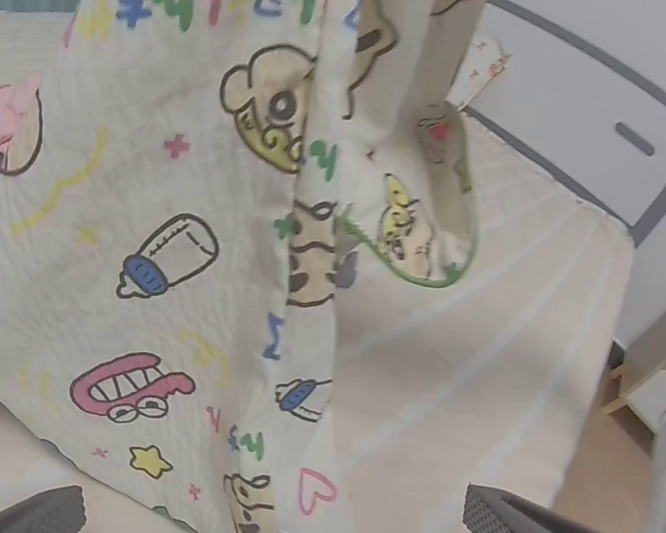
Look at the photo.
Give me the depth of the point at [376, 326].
0.397 m
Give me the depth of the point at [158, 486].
0.182 m
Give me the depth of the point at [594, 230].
1.066 m
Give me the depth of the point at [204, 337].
0.145 m
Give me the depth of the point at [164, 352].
0.148 m
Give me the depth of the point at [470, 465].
0.312 m
